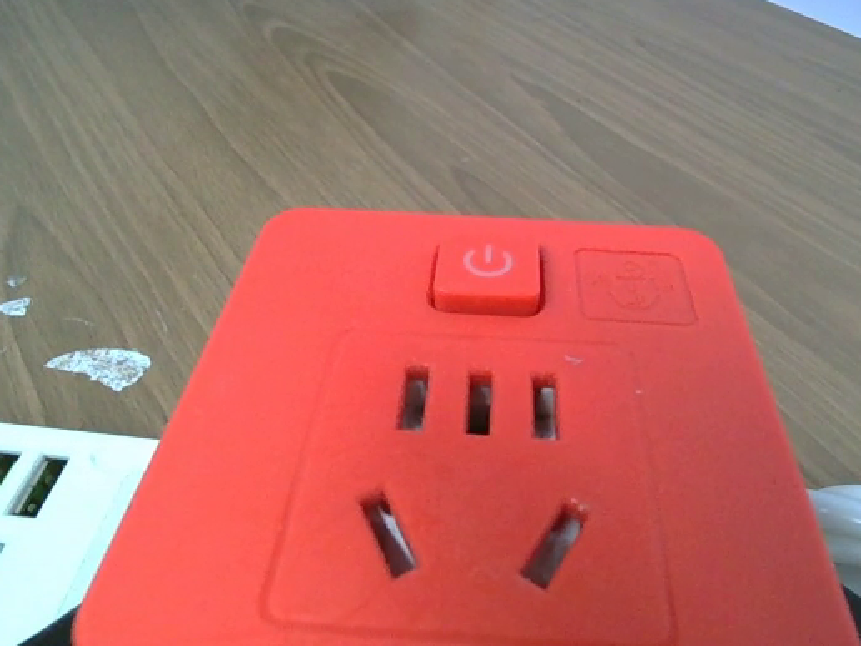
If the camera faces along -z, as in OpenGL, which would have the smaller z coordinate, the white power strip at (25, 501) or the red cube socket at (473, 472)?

the white power strip

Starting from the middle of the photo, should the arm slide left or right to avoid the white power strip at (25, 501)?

right

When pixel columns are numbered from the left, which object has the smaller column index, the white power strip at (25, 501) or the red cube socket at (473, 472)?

the white power strip

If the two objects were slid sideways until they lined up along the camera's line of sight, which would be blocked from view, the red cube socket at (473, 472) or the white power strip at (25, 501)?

the white power strip

